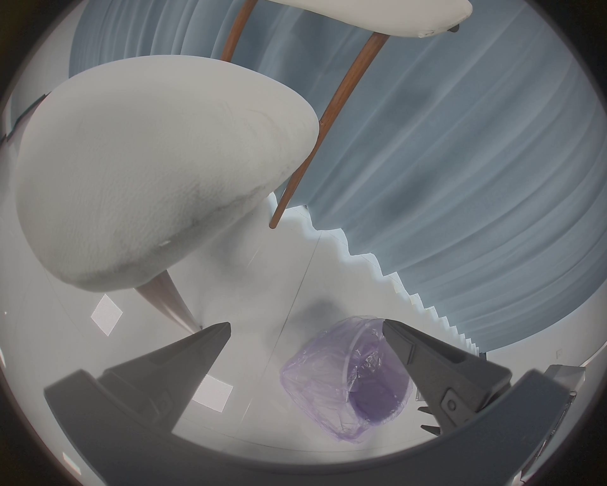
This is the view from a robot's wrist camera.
Looking through the camera, the spot at [228, 291] is about 43 centimetres away.
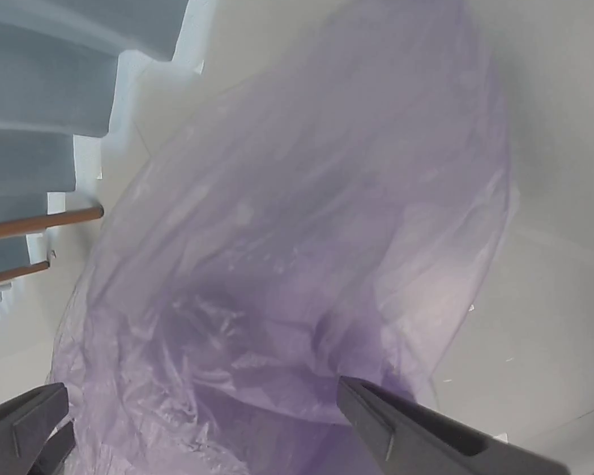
Looking through the camera, the spot at [112, 60] is about 39 centimetres away.
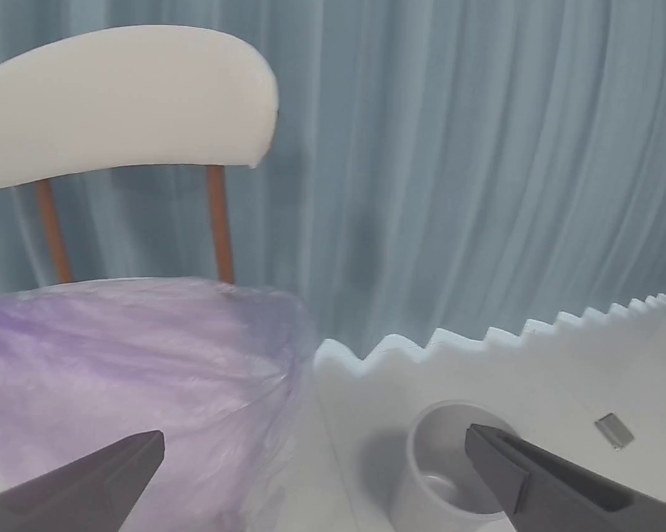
Looking through the camera, the spot at [474, 508] is about 55 centimetres away.
